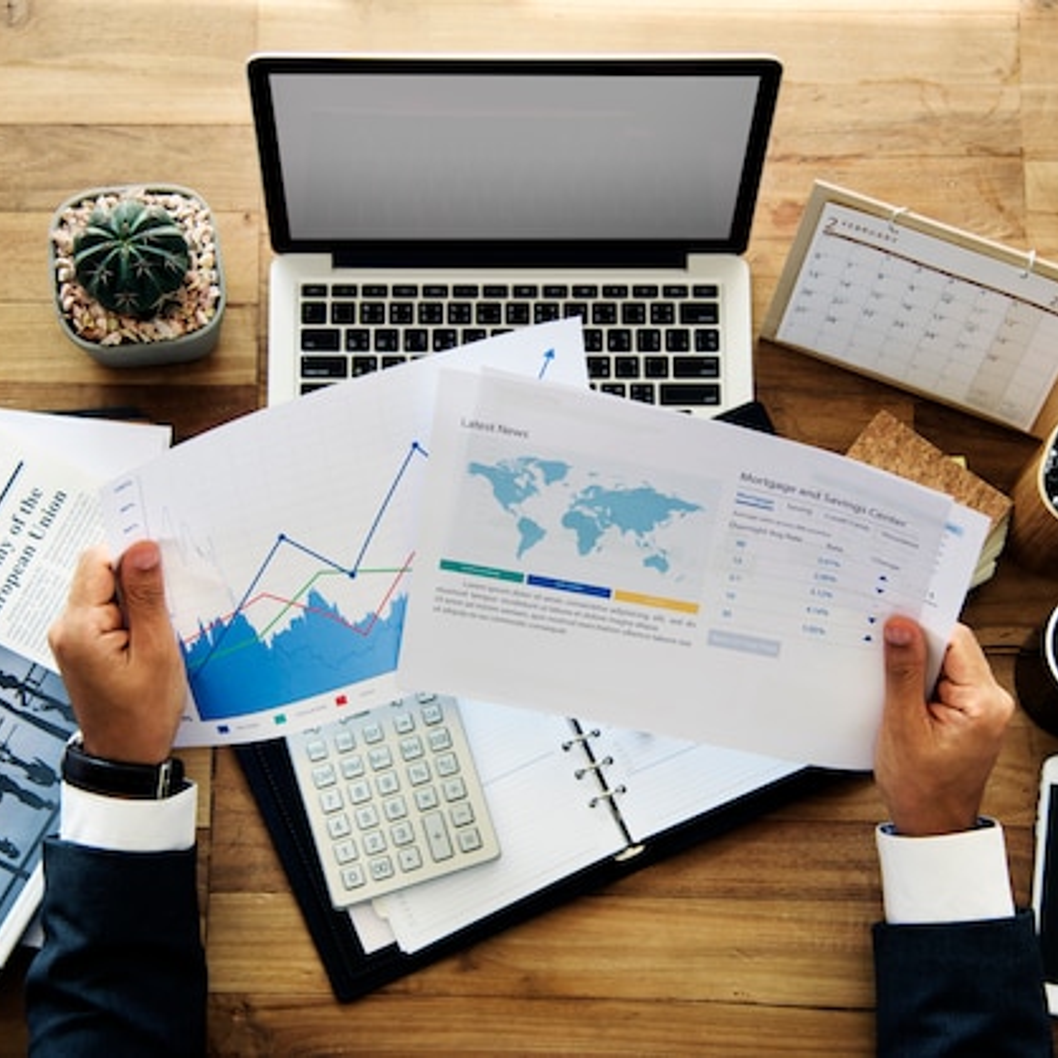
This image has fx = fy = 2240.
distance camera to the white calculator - 1.34 m
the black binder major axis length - 0.33 m
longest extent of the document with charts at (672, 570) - 0.31 m
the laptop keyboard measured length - 0.26 m
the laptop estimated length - 0.29 m
